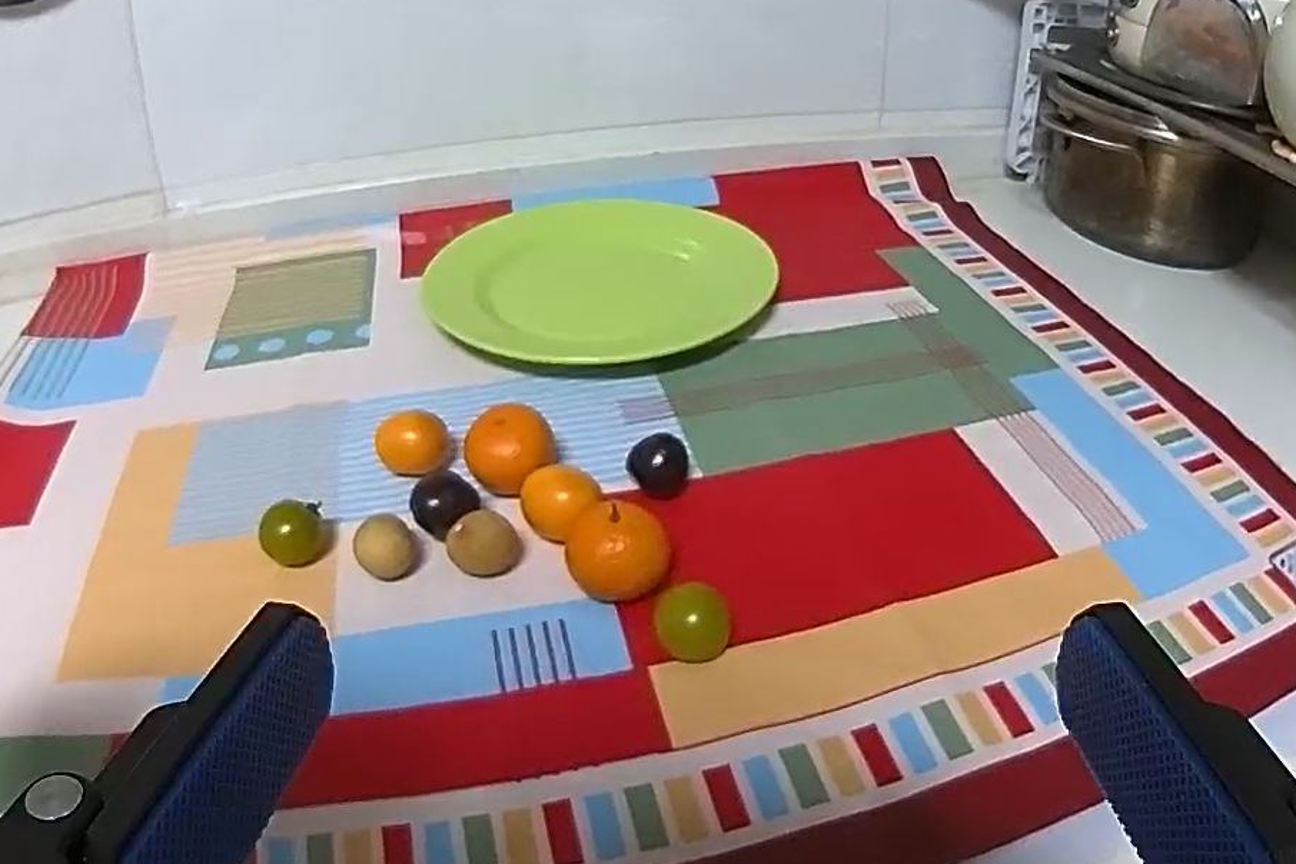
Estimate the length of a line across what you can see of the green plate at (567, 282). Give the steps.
True size ≈ 22.1 cm
Edges: (421, 283), (776, 283)
Apparent size = 776 - 421 = 355 px
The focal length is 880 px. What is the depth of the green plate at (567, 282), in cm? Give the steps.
Depth = focal length * true size / apparent size = 880 * 22.1 / 355 = 54.8 cm
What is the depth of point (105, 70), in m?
0.525
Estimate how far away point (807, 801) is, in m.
0.259
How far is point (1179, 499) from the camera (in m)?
0.383
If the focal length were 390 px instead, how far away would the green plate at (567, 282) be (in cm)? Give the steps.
Depth = focal length * true size / apparent size = 390 * 22.1 / 355 = 24.3 cm
